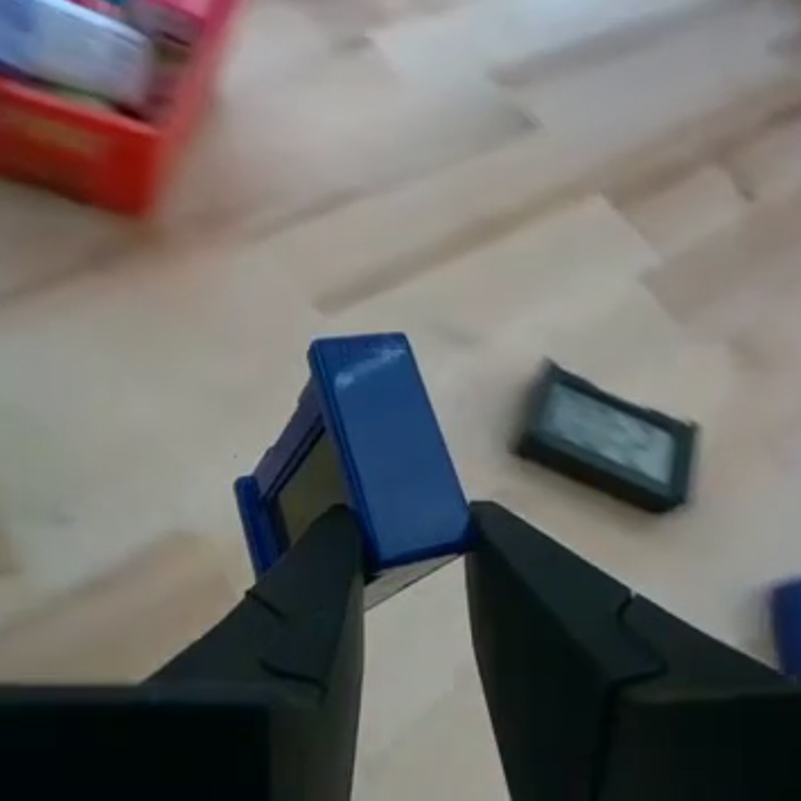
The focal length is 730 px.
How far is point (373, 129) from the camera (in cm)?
32.0
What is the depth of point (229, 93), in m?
0.310
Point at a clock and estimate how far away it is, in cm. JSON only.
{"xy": [599, 438], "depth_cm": 25.6}
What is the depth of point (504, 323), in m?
0.285
